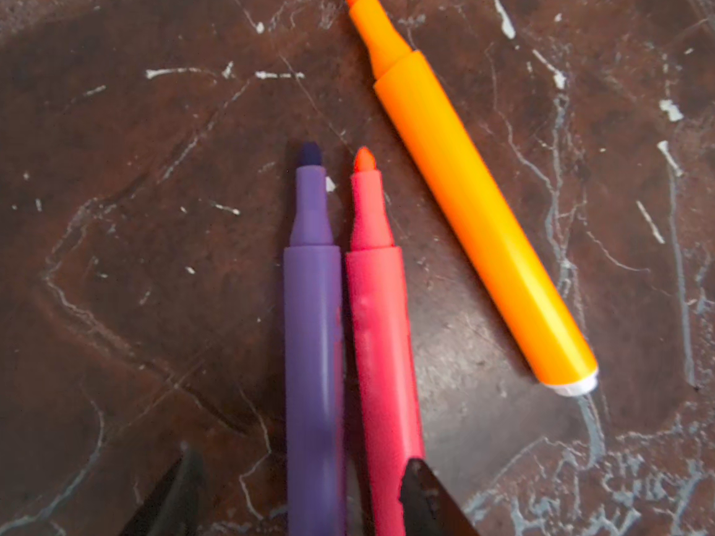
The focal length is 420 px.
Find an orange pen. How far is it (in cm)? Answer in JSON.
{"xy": [472, 185], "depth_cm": 11.1}
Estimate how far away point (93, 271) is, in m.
0.109
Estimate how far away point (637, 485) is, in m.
0.128
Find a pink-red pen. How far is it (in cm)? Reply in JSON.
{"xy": [383, 340], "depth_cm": 10.7}
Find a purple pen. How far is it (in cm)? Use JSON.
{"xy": [312, 340], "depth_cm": 10.5}
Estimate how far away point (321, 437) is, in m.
0.105
